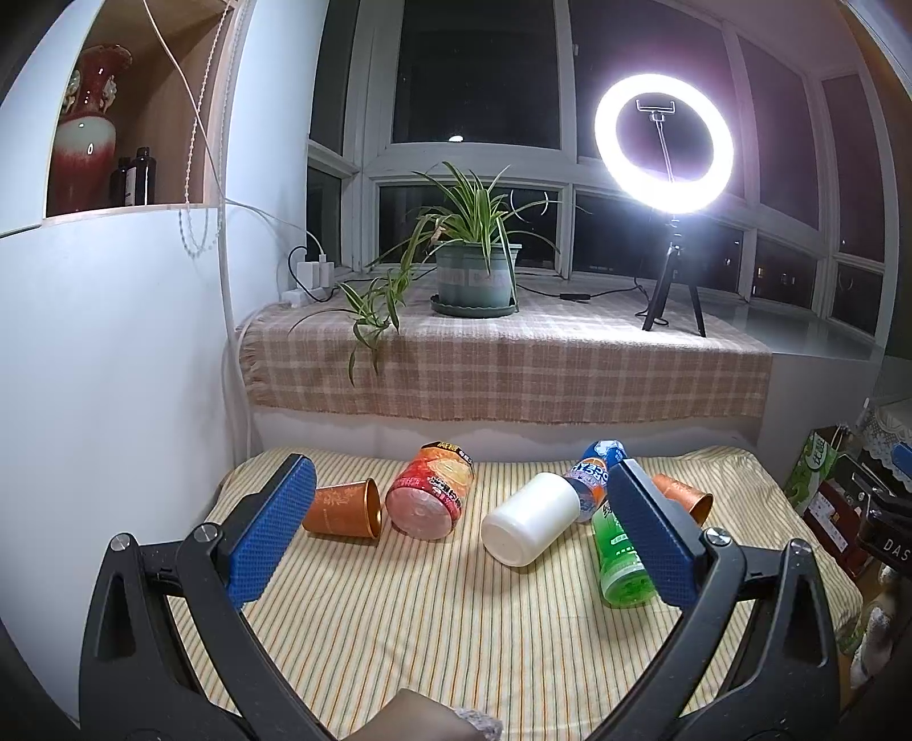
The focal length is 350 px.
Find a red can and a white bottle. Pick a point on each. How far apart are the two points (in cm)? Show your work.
Red can: pixel (431, 492), depth ≈ 34.1 cm
White bottle: pixel (530, 519), depth ≈ 31.6 cm
Gap across the image ≈ 10.2 cm
Depth gap = 34.1 - 31.6 = 2.5 cm
Distance = √(gap across the image² + depth gap²) = √(10.2² + 2.5²) = 10.5 cm
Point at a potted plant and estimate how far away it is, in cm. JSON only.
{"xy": [476, 274], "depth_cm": 53.4}
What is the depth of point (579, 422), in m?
0.50
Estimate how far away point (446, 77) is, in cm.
94.9
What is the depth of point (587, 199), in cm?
108.8
